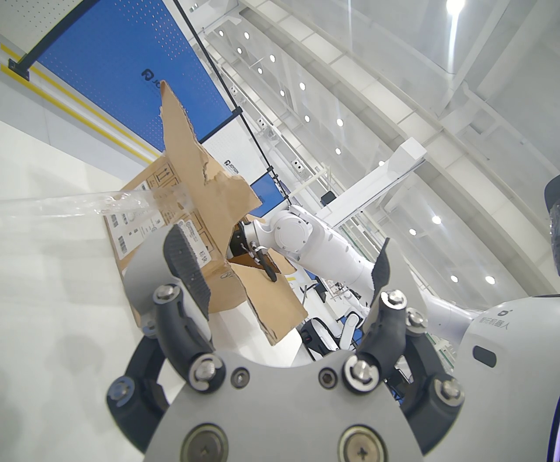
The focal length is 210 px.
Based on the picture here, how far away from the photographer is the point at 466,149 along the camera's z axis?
4205 millimetres

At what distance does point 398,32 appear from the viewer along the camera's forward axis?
3877 millimetres

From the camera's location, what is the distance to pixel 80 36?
125.1cm

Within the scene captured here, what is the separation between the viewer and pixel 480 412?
10.93 inches

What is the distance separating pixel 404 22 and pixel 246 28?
17.136 ft

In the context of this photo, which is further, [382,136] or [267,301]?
[382,136]

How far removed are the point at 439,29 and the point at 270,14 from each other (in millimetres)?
4853

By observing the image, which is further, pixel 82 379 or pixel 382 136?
pixel 382 136

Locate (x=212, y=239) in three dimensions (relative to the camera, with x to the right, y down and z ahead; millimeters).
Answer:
(-101, 12, 294)

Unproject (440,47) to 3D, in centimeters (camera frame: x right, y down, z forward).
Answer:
(284.9, -339.4, 347.4)

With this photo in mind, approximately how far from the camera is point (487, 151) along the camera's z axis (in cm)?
396.1

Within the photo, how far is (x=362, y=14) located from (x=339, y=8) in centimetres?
67.9

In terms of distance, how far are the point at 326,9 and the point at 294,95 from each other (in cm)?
231.3

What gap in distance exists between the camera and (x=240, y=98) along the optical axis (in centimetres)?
699.4

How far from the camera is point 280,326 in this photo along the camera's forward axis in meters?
0.293

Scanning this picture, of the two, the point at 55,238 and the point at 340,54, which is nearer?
the point at 55,238

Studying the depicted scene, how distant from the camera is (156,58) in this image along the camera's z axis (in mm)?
1618
